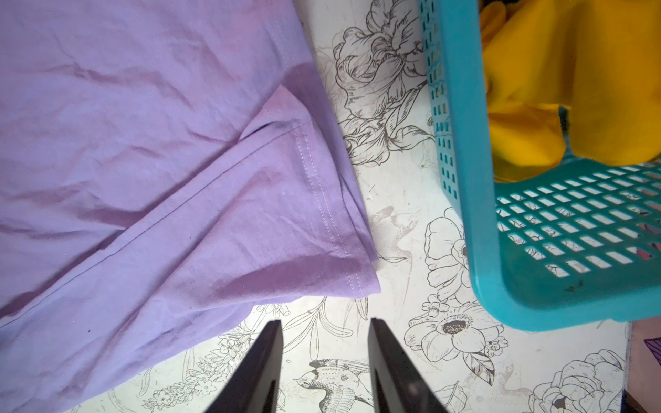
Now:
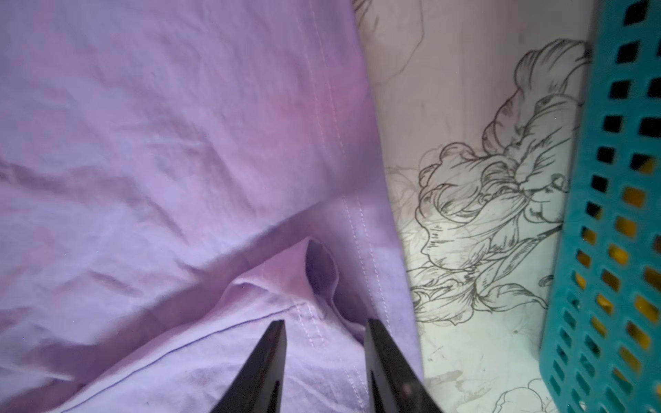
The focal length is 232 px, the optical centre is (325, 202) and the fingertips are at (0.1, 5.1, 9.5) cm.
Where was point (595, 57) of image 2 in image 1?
out of view
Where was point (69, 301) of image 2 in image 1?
[116, 169]
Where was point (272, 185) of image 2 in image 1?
[242, 58]
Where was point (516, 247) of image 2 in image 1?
[406, 97]
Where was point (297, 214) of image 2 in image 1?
[259, 78]
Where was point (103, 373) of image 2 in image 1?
[144, 217]
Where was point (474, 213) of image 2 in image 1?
[373, 74]
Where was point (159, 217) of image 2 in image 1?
[176, 94]
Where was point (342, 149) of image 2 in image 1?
[277, 24]
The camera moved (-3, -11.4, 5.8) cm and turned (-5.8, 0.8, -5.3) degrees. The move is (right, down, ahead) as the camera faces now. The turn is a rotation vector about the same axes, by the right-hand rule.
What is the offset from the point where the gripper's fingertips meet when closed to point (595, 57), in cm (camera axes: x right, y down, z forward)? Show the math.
Match in image 1: out of view, so can't triangulate
Depth ≈ 9.0 cm
Right of the camera ≈ 10.5 cm
Down from the camera ≈ -5.3 cm
Offset = (right, down, depth) - fingertips = (10.5, -5.3, 9.0) - (0.1, 5.1, 9.5) = (10.4, -10.4, -0.5) cm
Between the fingers? no
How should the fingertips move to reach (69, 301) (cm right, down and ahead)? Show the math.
Match in image 1: (116, 169)
Lens distortion: small
With the camera's turn undone = (116, 169) rotated by (5.8, -0.8, 5.3) degrees = (110, 124)
Shift in y = 124 - 301 = -177 px
Pixels from centre = 124 - 202 = -78 px
Depth = (focal length * move down - pixels from centre * move ahead) / shift = (232 * (-11.4) - (-78) * 5.8) / (-177) = (-2644.8 - (-452.4)) / (-177) = -2192.4 / (-177) = 12.4 cm
Right of the camera ≈ -13.7 cm
Down from the camera ≈ 4.9 cm
Offset = (right, down, depth) - fingertips = (-13.7, 4.9, 12.4) - (0.1, 5.1, 9.5) = (-13.8, -0.2, 2.9) cm
Between the fingers? no
